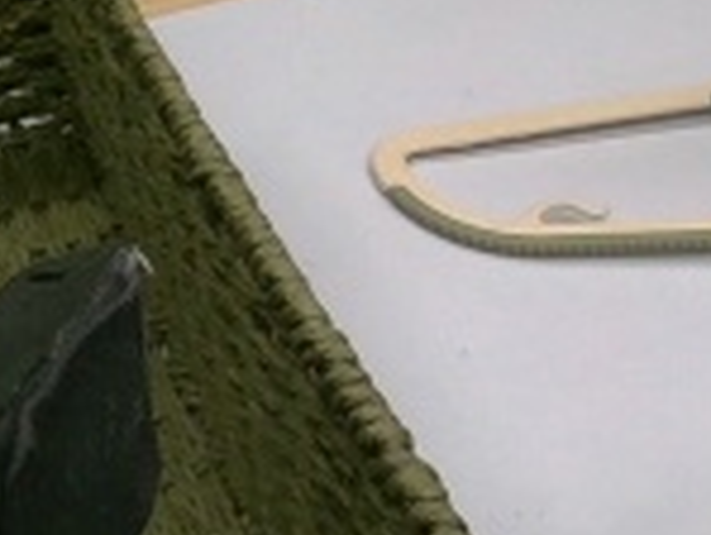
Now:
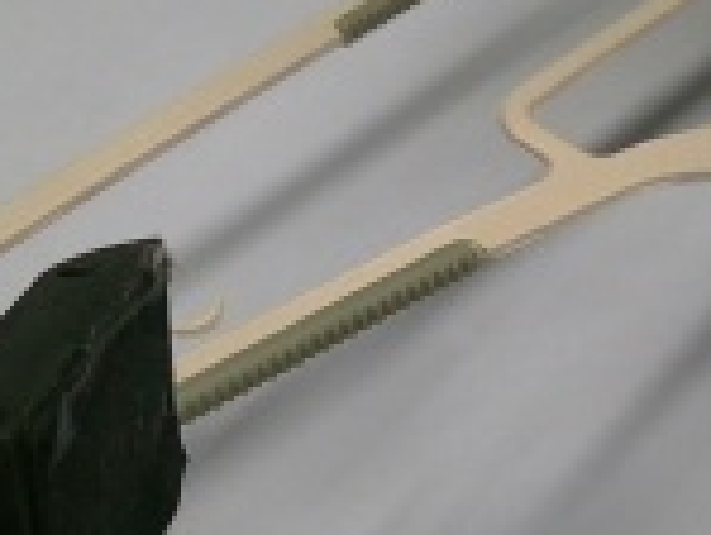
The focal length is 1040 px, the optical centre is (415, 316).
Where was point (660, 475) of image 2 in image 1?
out of view
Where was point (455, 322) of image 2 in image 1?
out of view
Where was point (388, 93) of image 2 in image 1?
out of view
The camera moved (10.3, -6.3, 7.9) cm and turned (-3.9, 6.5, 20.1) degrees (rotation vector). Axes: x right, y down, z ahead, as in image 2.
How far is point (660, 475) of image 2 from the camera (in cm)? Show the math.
In image 1: out of view, so can't triangulate
Estimated depth ≈ 22.8 cm
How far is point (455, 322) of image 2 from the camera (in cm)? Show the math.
In image 1: out of view, so can't triangulate
Estimated depth ≈ 26.0 cm
